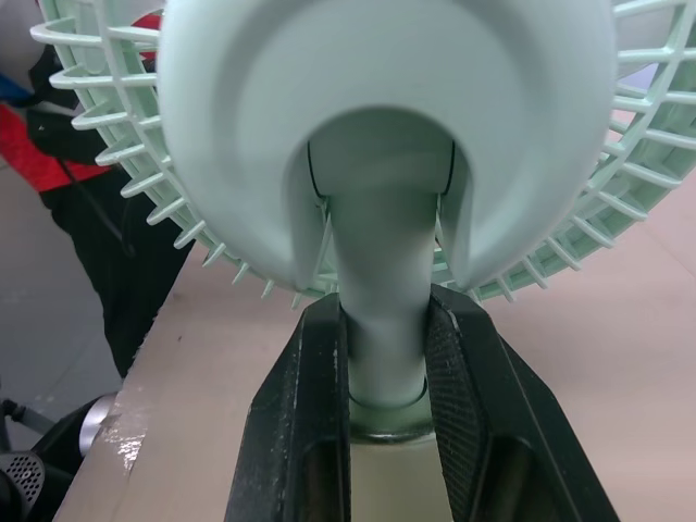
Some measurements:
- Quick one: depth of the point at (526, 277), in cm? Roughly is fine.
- 10cm
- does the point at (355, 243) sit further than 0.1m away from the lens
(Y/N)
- N
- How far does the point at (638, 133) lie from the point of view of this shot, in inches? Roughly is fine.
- 3in
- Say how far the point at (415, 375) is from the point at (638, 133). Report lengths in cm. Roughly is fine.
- 7cm
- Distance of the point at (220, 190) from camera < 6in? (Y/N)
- Y
